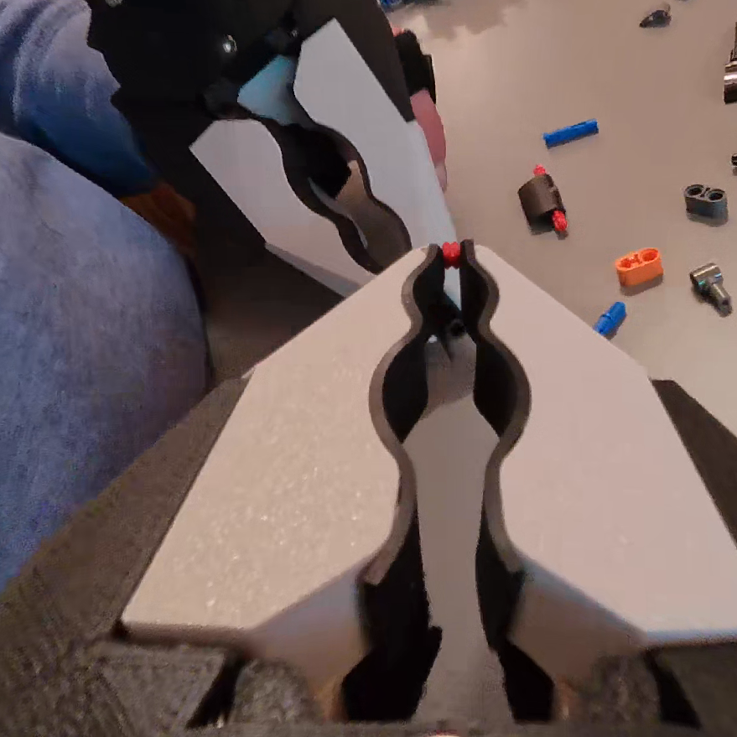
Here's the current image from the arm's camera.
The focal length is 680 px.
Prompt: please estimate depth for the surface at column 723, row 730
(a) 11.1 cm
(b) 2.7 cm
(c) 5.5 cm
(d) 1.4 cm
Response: (c) 5.5 cm

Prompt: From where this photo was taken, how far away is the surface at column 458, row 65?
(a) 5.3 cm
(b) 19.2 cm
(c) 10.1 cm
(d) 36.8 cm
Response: (d) 36.8 cm

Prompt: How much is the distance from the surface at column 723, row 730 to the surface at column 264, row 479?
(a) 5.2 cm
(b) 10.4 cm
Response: (a) 5.2 cm

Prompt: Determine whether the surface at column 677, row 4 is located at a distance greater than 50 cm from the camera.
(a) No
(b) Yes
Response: (a) No

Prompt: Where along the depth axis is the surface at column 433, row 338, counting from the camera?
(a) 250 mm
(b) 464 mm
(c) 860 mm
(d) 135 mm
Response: (a) 250 mm

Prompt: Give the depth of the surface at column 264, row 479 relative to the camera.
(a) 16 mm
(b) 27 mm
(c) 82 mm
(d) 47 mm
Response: (c) 82 mm

